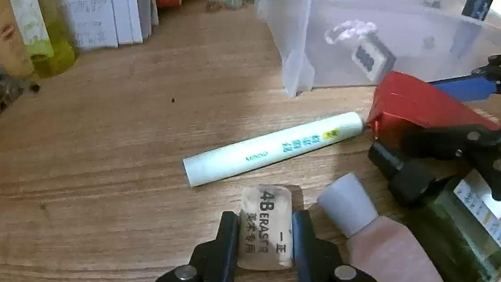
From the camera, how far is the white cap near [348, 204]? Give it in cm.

It's roughly 11.7 centimeters from the lens.

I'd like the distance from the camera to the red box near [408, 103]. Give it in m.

It's roughly 0.157 meters from the lens.

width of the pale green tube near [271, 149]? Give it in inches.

About 0.6 inches.

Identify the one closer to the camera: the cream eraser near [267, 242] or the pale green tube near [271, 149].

It's the cream eraser.

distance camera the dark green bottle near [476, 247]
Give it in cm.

That's 9.1 centimeters.

